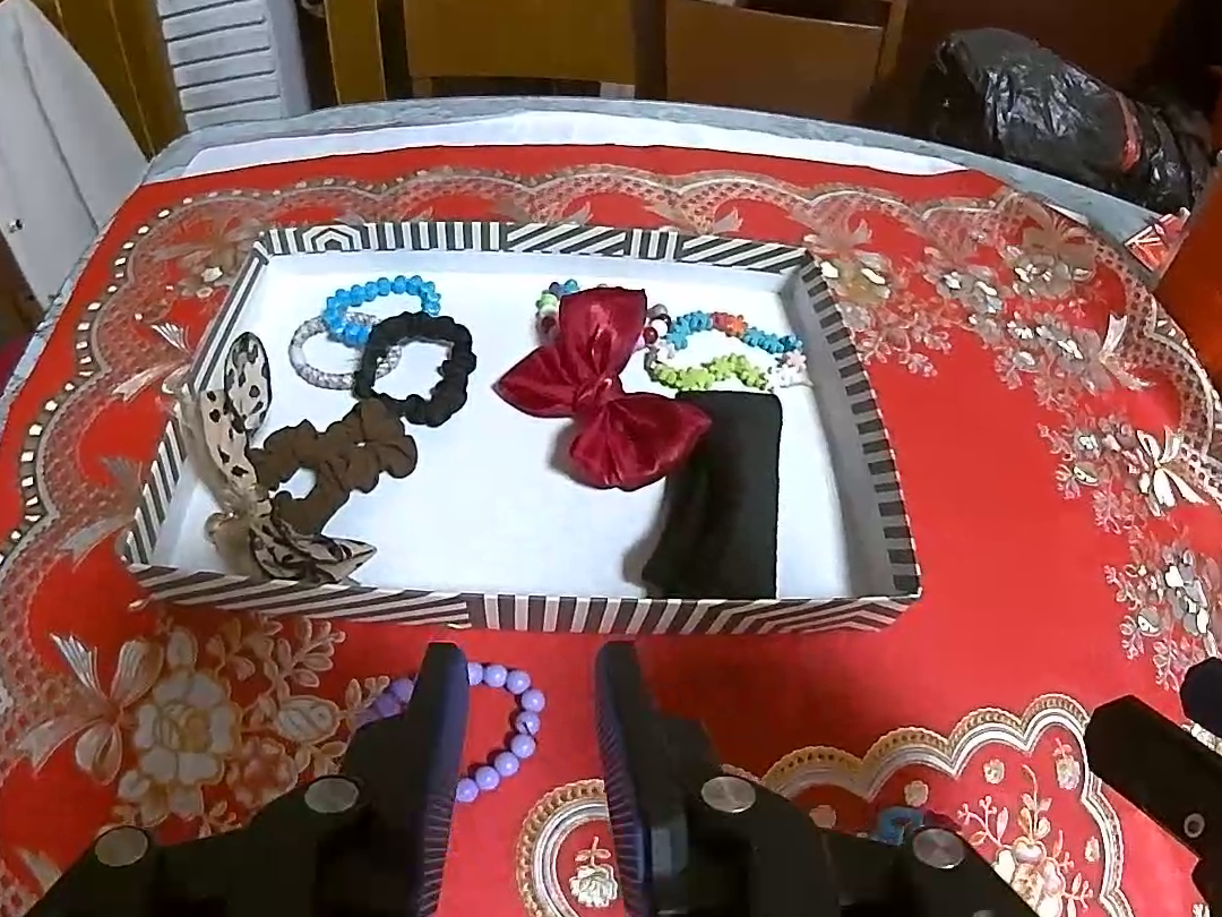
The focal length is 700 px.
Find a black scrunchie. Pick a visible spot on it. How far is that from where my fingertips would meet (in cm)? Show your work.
Where the fingertips would meet: pixel (533, 665), depth ≈ 13.1 cm
Black scrunchie: pixel (448, 395), depth ≈ 33.6 cm
Ahead = object depth − fingertip depth = 33.6 − 13.1 = 20.5 cm
Right of the fingertips ≈ -4.2 cm
Down from the fingertips ≈ -7.8 cm
Distance = √(ahead² + right² + down²) = √(20.5² + (-4.2)² + (-7.8)²) = 22.3 cm
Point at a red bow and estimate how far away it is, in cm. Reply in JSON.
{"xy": [630, 436], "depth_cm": 31.1}
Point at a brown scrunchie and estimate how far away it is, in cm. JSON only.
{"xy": [366, 446], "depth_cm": 31.2}
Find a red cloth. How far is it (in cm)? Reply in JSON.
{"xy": [1089, 517], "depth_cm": 31.6}
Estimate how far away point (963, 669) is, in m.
0.267
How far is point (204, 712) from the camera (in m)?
0.252
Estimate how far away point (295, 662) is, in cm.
26.7
